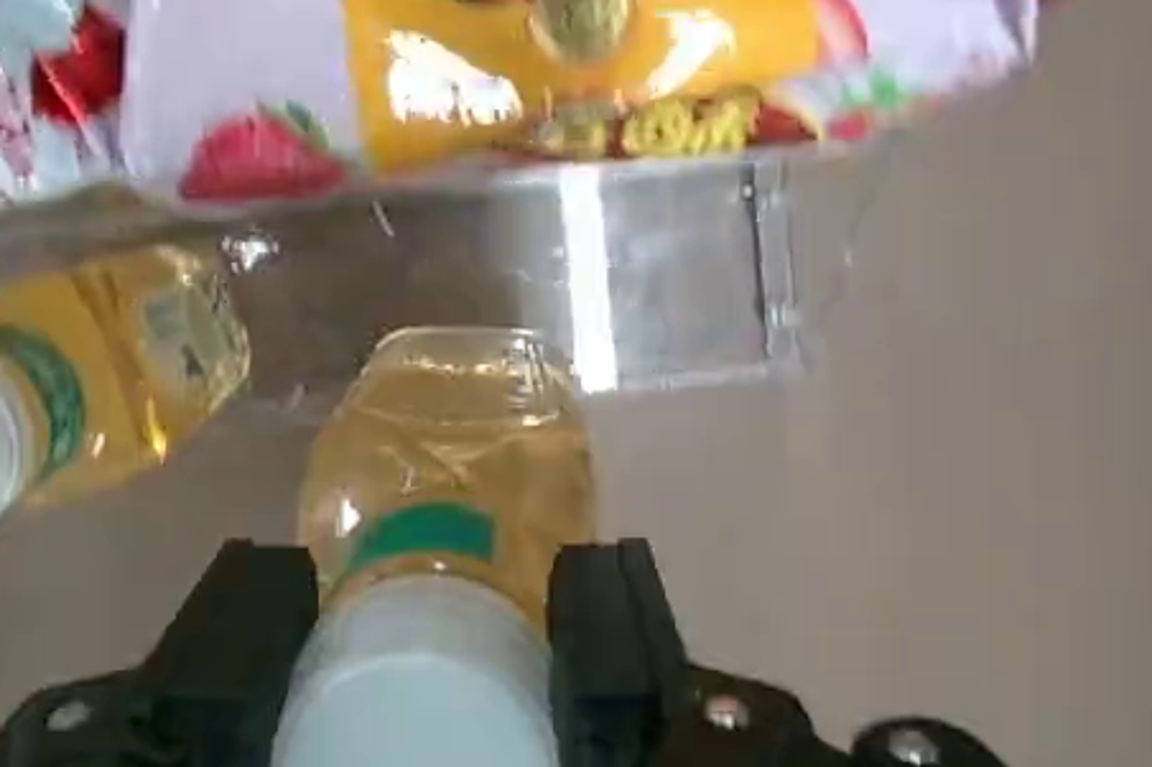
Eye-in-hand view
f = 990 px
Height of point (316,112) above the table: 18 centimetres
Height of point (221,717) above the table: 25 centimetres
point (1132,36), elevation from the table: 0 centimetres
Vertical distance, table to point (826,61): 17 centimetres
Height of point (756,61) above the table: 17 centimetres
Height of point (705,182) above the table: 0 centimetres
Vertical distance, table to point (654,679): 25 centimetres
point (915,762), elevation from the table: 27 centimetres
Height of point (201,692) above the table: 25 centimetres
